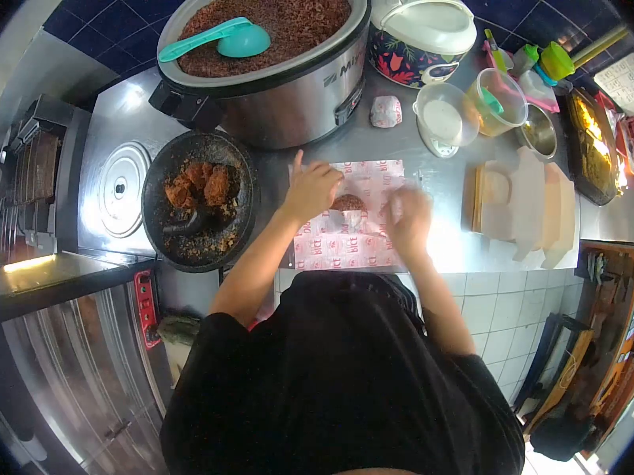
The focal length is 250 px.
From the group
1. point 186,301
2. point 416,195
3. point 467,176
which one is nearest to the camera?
point 416,195

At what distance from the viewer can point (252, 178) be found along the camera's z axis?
496mm

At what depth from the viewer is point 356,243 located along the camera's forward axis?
1.838 feet

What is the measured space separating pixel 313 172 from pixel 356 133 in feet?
0.639

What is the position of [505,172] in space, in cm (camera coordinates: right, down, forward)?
(49.1, -16.9, 47.8)

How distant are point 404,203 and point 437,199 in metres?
0.231

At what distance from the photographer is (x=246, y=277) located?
14.95 inches

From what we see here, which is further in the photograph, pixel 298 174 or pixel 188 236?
pixel 188 236

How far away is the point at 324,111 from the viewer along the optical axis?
46.5 centimetres

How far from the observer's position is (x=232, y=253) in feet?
1.669

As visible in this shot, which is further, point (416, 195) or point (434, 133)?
point (434, 133)

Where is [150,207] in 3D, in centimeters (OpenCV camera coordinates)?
(-42.8, -7.7, 52.1)

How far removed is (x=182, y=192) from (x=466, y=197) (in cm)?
70.1

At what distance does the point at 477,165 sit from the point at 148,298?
3.170 feet

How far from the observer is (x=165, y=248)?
0.533m

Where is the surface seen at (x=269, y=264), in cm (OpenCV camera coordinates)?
(-8.1, 4.5, 40.8)

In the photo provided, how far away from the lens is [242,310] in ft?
1.222

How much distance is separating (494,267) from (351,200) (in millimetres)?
445

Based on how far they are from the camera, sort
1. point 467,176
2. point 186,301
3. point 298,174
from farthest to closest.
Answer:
1. point 186,301
2. point 467,176
3. point 298,174

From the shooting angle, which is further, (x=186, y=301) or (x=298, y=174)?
(x=186, y=301)

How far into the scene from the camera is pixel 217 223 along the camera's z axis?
1.784ft

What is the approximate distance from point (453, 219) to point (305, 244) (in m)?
0.376

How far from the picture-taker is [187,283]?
0.634 m
